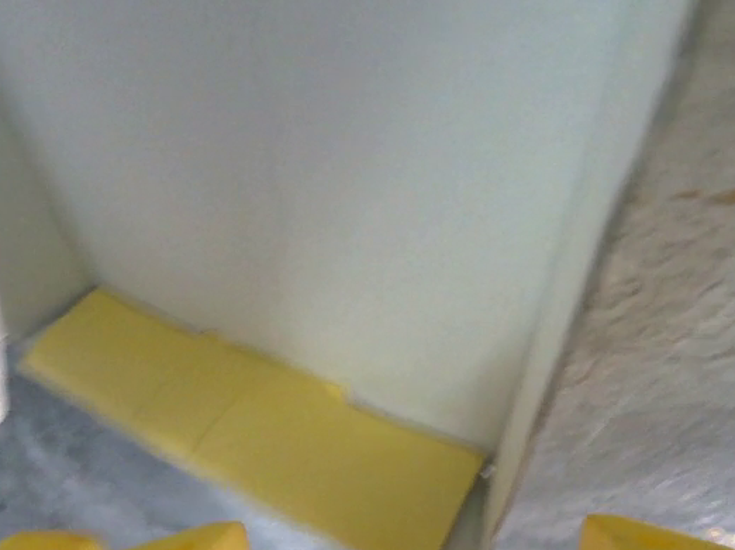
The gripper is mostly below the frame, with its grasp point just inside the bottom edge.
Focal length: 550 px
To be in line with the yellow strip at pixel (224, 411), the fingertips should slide 0.05 metres to the left.
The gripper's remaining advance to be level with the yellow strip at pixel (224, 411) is 0.05 metres.
